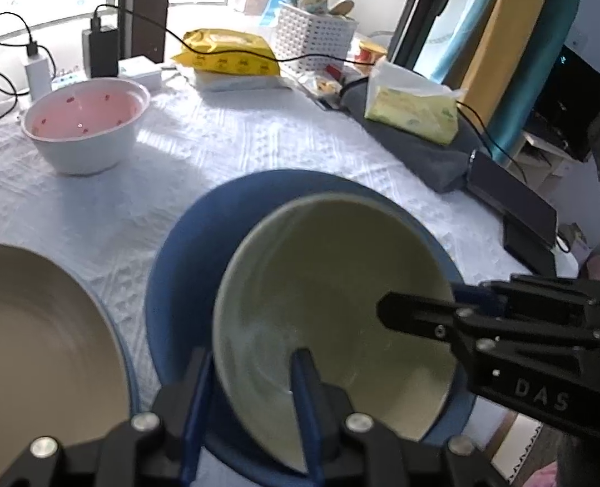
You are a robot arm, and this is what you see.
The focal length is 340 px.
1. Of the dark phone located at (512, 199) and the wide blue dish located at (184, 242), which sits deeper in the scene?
dark phone
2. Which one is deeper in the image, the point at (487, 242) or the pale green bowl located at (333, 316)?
point at (487, 242)
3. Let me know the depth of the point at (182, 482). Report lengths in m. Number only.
0.059
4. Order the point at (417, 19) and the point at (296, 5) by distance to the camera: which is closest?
point at (296, 5)
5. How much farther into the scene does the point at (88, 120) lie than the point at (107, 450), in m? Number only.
0.227
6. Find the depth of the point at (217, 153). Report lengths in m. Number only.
0.324
